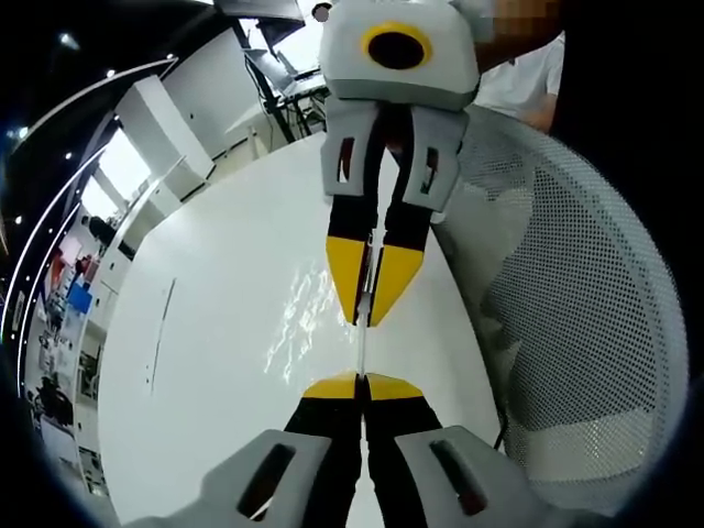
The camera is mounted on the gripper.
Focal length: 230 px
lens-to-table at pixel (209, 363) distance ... 0.29 m
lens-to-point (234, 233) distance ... 0.46 m
